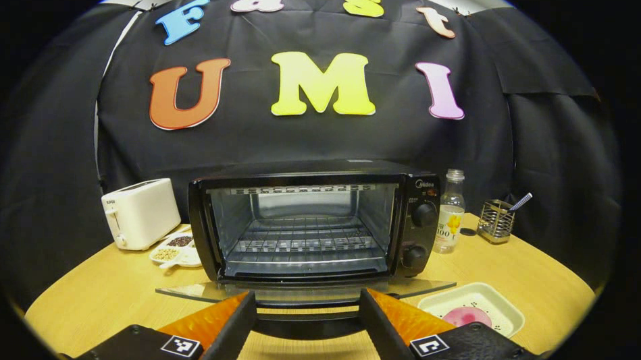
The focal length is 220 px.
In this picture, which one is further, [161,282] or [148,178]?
[148,178]

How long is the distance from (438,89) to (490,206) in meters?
0.495

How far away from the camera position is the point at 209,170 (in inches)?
23.03

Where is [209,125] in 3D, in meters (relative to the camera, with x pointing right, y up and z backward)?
(-0.330, 0.200, -0.577)

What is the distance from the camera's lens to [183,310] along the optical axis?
0.198 metres

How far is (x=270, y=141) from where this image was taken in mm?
603

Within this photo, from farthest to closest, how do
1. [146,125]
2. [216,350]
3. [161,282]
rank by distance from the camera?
1. [146,125]
2. [161,282]
3. [216,350]

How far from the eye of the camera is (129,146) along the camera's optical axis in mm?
526

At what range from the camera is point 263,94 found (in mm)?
595

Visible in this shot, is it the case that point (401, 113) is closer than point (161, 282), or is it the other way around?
point (161, 282)

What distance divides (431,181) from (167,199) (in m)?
0.599

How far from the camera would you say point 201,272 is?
30.3 cm

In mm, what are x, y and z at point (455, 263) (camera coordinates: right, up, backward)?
(255, -165, -316)

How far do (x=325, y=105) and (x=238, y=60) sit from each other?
35.2 centimetres

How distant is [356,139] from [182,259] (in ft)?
1.849

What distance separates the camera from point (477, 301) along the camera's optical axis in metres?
0.201

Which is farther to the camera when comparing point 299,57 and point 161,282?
point 299,57

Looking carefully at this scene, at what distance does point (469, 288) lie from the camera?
0.229m

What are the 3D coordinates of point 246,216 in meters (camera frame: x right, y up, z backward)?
(-0.146, -0.081, -0.405)

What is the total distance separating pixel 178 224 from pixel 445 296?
2.162 feet

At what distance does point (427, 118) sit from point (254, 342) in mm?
775

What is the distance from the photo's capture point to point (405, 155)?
64.3cm

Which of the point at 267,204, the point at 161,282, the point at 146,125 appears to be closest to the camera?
the point at 161,282
